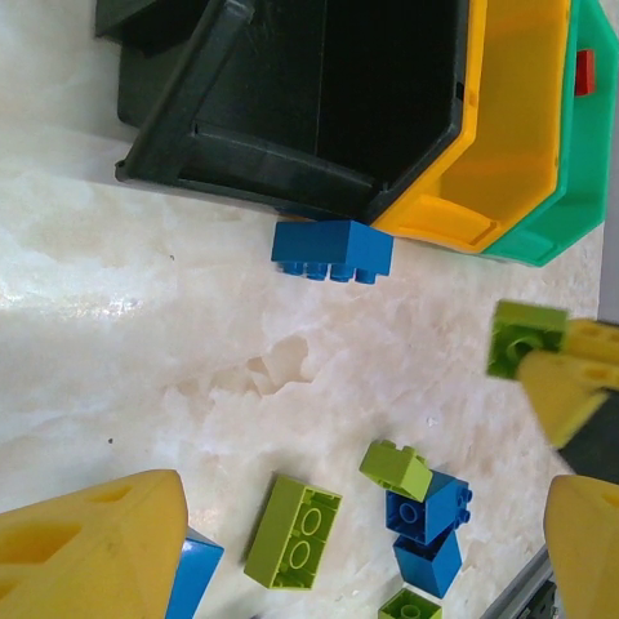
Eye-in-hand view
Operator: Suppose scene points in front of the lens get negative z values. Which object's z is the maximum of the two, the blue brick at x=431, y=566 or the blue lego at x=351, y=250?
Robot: the blue lego
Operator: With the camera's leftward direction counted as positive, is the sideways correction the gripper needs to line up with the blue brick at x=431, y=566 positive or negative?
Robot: negative
